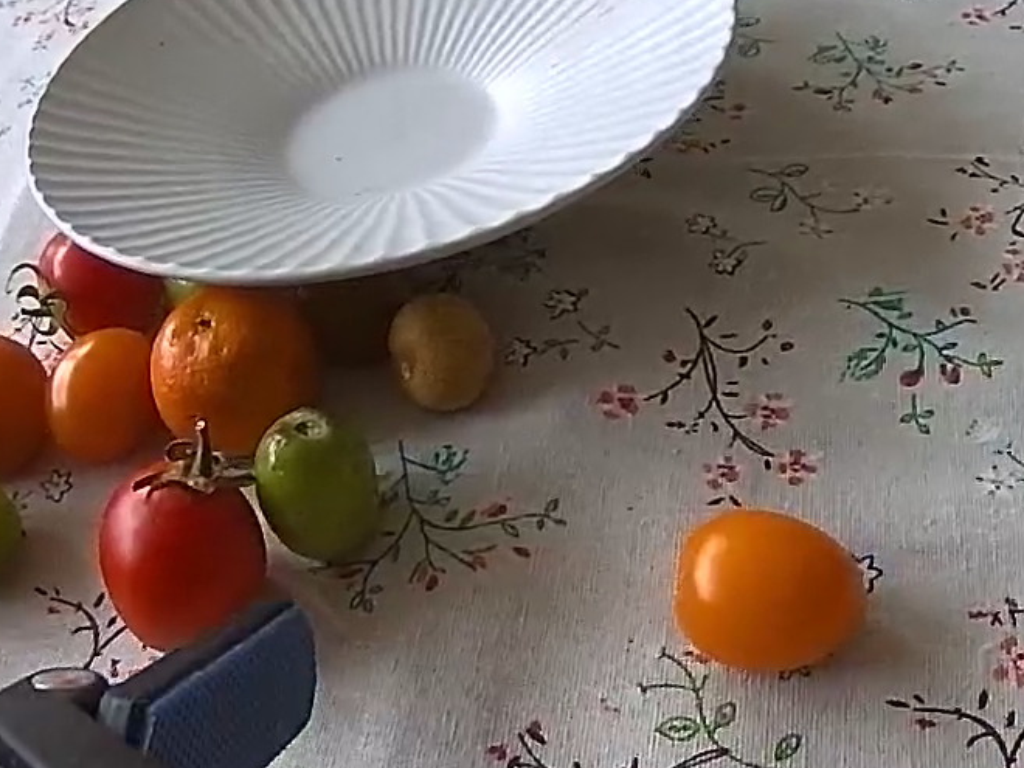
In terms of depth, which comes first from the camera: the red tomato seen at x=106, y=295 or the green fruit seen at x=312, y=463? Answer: the green fruit
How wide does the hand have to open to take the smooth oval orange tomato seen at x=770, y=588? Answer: approximately 4 centimetres
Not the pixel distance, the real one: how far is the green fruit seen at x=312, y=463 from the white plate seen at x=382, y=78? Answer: approximately 17 centimetres
